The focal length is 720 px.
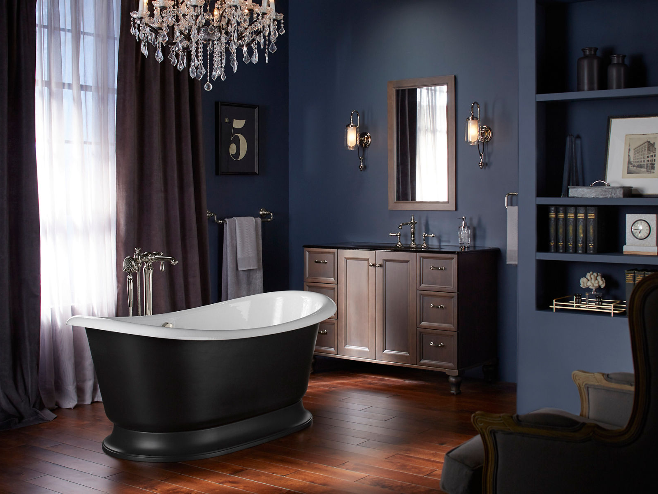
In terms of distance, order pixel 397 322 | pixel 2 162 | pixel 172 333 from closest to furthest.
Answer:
pixel 172 333 → pixel 2 162 → pixel 397 322

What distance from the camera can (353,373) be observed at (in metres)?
5.09

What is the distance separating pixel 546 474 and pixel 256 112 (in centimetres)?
401

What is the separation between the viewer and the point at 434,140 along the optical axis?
4.98 meters

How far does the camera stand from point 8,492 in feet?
9.61

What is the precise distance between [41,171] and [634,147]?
324cm

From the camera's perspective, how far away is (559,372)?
3.69 meters

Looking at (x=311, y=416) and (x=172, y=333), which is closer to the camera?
(x=172, y=333)

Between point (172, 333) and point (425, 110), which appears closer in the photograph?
point (172, 333)

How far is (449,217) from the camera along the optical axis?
4.95m

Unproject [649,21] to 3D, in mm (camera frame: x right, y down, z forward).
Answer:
(1673, -1177, 3738)

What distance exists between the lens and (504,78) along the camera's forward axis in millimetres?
4703

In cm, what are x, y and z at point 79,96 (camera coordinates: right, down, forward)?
(-146, -88, 420)

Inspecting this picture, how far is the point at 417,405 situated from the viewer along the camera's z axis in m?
4.21

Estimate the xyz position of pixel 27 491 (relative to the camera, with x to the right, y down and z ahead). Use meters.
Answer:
(-1.24, 1.00, 2.94)

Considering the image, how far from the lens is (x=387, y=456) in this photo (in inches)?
131

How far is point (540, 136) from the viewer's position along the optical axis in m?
3.83

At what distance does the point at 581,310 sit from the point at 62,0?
337 cm

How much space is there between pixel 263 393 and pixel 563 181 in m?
1.96

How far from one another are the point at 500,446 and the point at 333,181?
12.1 ft

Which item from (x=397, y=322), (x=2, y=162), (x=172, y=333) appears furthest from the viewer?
(x=397, y=322)

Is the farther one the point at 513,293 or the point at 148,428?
the point at 513,293

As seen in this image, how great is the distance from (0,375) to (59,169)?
3.91 feet
